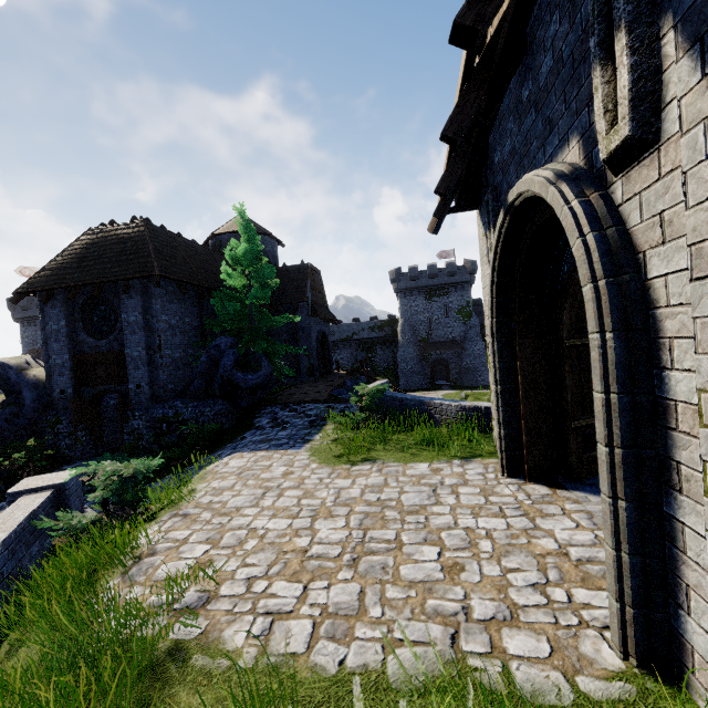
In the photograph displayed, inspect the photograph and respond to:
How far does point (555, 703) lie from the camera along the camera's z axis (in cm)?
218

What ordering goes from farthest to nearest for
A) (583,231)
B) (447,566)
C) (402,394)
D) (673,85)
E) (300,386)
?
1. (300,386)
2. (402,394)
3. (447,566)
4. (583,231)
5. (673,85)

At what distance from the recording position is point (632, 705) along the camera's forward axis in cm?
212

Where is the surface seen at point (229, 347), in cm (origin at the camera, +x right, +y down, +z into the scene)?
(-533, -26, 1515)

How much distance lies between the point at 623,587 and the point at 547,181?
10.2 feet

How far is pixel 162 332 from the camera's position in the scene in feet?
49.5

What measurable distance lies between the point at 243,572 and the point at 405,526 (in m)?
1.96

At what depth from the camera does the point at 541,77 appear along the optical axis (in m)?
3.59

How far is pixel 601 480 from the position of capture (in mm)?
2486

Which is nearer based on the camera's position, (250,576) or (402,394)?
(250,576)

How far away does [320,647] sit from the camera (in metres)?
2.78

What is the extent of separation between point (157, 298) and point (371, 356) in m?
41.0

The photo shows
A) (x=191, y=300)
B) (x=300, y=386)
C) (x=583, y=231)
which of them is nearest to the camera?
(x=583, y=231)

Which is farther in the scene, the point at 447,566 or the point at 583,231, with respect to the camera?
the point at 447,566

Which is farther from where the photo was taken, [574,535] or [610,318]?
[574,535]

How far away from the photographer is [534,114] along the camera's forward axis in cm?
384

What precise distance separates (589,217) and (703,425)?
1529mm

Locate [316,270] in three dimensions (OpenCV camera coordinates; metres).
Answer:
(-3.08, -6.93, 29.38)

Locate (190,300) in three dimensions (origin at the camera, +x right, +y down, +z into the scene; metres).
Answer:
(-7.94, -2.61, 17.23)

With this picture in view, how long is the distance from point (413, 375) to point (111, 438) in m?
38.1

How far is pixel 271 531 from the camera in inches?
183

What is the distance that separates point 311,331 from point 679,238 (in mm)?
24934

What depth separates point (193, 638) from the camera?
9.73 ft
